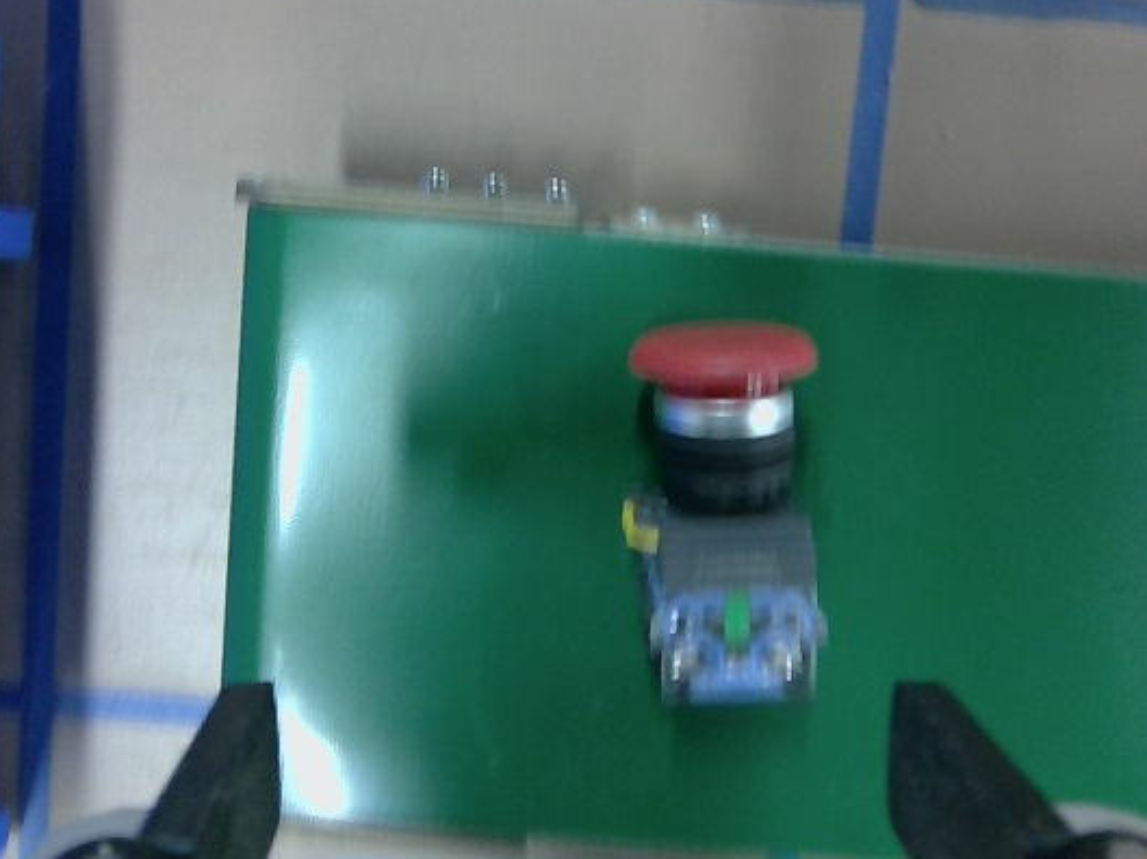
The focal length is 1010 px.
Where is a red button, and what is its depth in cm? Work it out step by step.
Position in the image: (705, 361)
Edge pixels: (629, 360), (816, 360)
Apparent size = 816 − 629 = 187 px
True size ≈ 4.3 cm
Depth = focal length × true size ÷ apparent size = 1010 × 4.3 ÷ 187 = 23.2 cm
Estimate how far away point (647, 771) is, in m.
0.244
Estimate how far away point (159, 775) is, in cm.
31.9
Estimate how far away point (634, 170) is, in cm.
30.0
